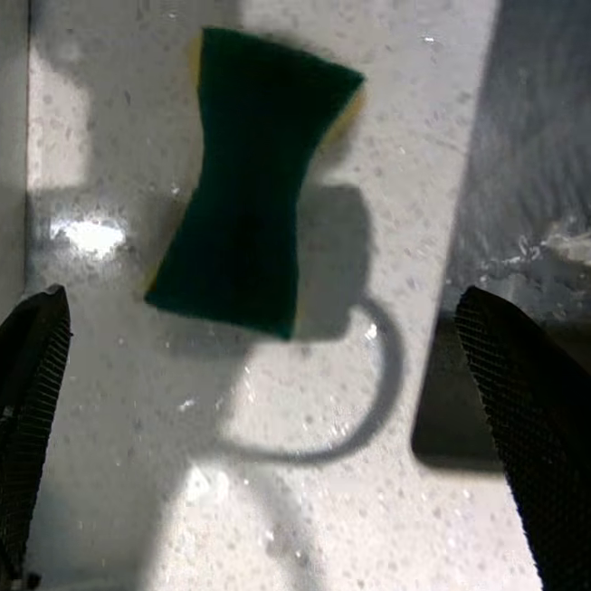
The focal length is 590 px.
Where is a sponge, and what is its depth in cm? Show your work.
Position in the image: (276, 93)
Edge pixels: (216, 321), (285, 46)
Size in the image = sqrt((285 - 216)^2 + (321 - 46)^2) = 284 px
Actual size: about 9.6 cm
Distance from the camera = focal length * actual size / size in the image = 590 * 9.6 / 284 = 19.9 cm
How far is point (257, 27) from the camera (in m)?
0.193
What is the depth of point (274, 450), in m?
0.231
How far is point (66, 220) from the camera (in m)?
0.205
